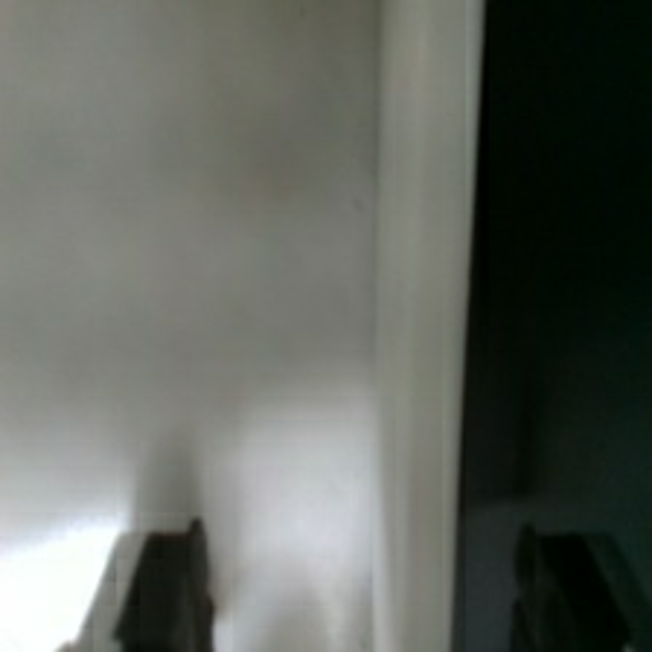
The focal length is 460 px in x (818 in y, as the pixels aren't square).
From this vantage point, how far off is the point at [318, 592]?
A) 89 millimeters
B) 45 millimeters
A
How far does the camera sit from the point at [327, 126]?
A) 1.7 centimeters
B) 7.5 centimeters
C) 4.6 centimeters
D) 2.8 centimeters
B
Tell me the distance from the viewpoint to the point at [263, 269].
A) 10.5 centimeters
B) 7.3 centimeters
B
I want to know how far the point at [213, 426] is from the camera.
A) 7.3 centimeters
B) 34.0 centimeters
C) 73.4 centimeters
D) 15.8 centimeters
A
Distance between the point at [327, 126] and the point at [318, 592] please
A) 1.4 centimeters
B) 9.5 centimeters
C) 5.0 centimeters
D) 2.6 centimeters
C
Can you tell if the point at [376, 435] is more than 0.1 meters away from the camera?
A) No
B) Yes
A
